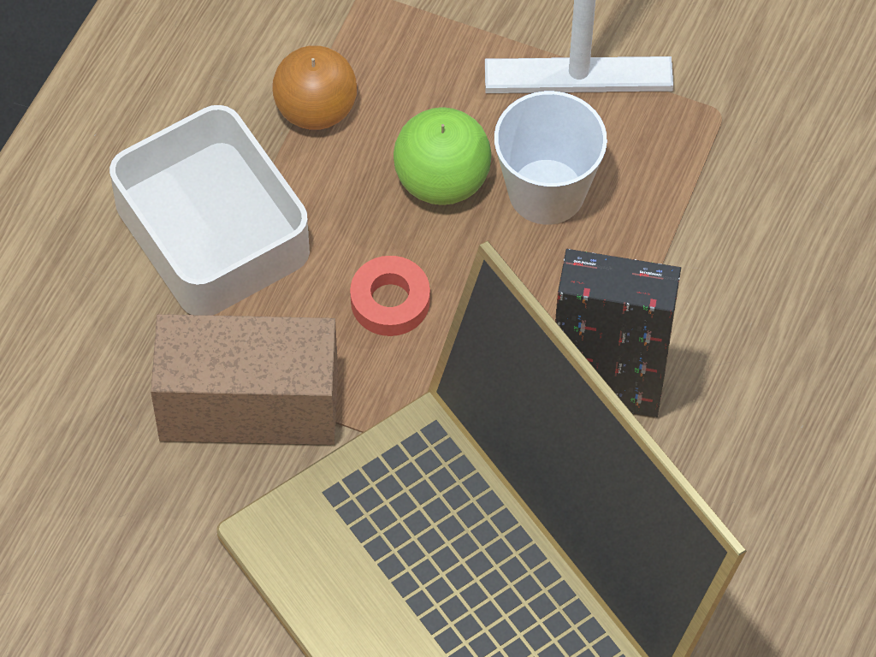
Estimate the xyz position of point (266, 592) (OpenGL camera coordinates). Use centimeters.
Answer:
(-13.3, -20.5, -229.7)

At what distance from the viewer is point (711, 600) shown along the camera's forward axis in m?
2.163

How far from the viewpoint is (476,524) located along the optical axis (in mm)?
2325

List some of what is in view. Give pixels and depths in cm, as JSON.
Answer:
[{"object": "bin", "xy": [210, 210], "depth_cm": 247.2}]

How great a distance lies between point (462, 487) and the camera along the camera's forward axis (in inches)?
92.17

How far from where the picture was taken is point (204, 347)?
7.595ft

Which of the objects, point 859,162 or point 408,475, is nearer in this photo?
point 408,475

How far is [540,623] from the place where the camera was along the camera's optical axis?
2.286 m

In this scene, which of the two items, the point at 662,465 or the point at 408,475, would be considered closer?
the point at 662,465

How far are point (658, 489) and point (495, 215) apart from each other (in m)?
0.395

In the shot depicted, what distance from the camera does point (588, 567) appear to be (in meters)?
2.285

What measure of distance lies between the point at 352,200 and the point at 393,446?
9.38 inches

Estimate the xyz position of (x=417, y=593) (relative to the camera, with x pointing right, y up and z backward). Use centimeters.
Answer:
(-1.6, -20.5, -229.6)

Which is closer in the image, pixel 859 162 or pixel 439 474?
pixel 439 474

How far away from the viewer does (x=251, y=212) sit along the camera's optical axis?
8.109 feet

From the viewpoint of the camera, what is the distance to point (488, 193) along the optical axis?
97.84 inches

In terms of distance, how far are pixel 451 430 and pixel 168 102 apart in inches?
15.79

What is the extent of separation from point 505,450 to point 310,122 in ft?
1.147
